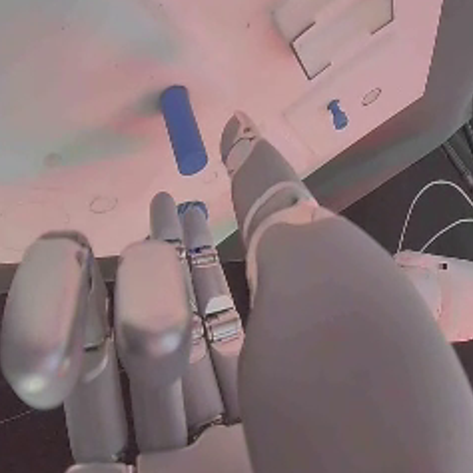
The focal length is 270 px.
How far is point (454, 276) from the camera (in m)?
0.349
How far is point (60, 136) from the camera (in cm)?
11.7
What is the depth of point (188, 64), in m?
0.132
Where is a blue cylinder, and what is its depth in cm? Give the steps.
Pixel: (176, 110)
Opposite edges: (170, 86), (196, 172)
Size in pixels = √((196 - 170)² + (172 - 86)²) = 90 px
True size ≈ 4.6 cm
Depth = focal length × true size / size in pixels = 270 × 4.6 / 90 = 13.8 cm
